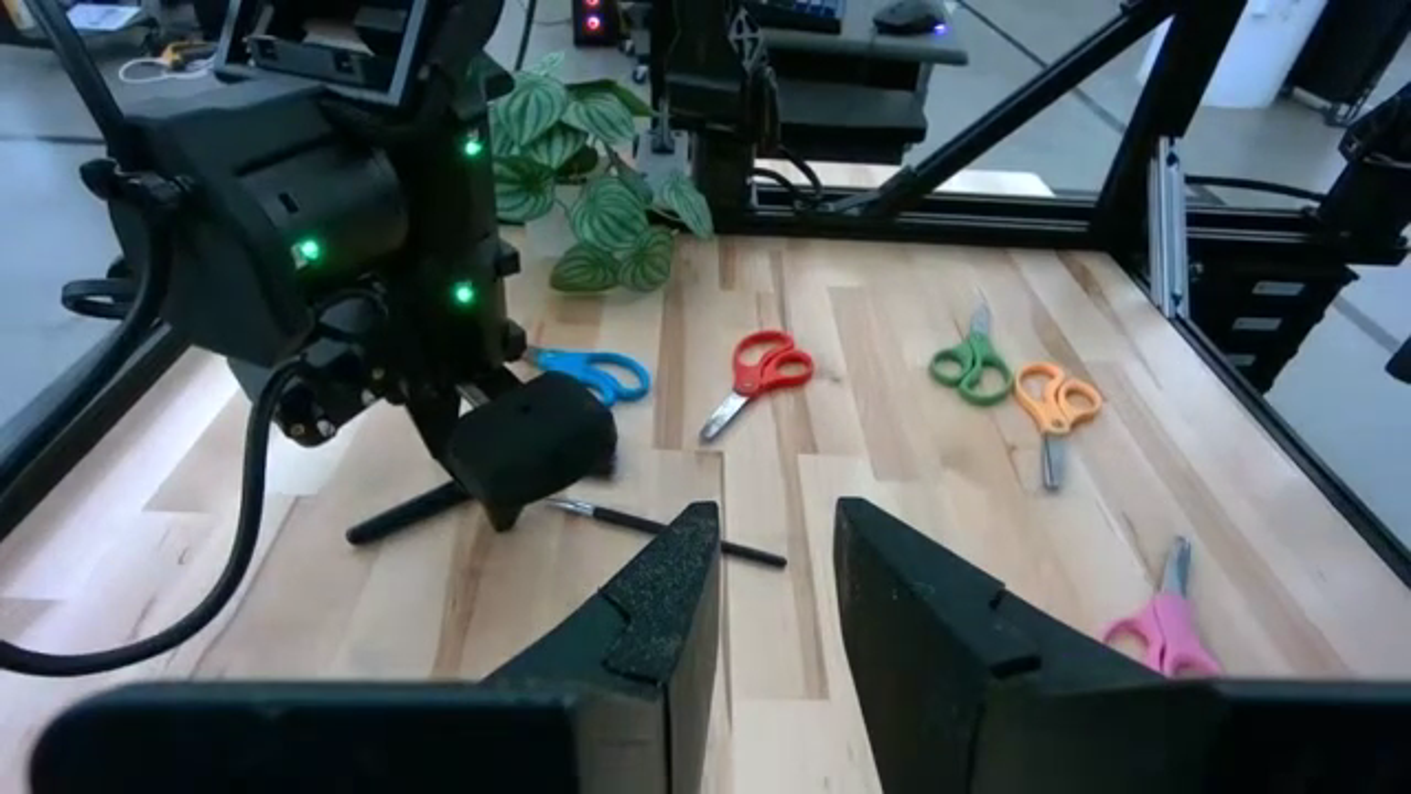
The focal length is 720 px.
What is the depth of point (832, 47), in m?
0.992
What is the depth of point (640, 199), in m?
0.529
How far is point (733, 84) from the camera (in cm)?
53.7
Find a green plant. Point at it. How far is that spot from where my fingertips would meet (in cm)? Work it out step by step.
Where the fingertips would meet: pixel (778, 528), depth ≈ 11.0 cm
Green plant: pixel (561, 122), depth ≈ 51.2 cm
Ahead = object depth - fingertip depth = 51.2 - 11.0 = 40.2 cm
Right of the fingertips ≈ -11.9 cm
Down from the fingertips ≈ -22.1 cm
Straight-line distance = √(ahead² + right² + down²) = √(40.2² + (-11.9)² + (-22.1)²) = 47.4 cm
